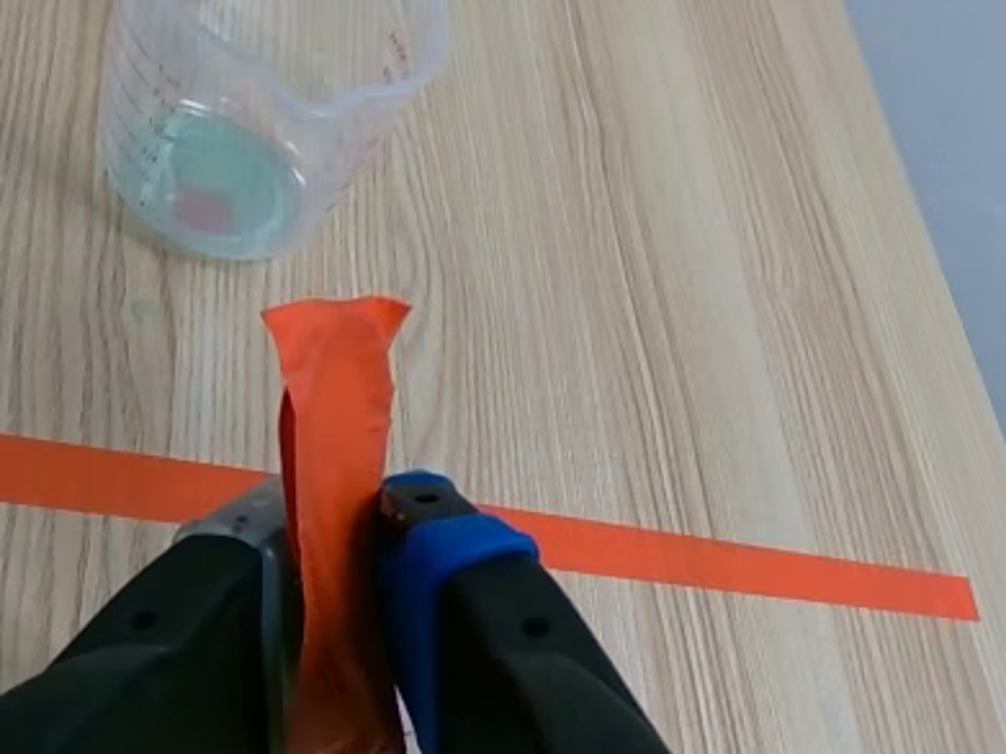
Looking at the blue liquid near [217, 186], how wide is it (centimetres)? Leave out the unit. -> 5.3
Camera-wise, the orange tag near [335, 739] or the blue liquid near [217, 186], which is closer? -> orange tag
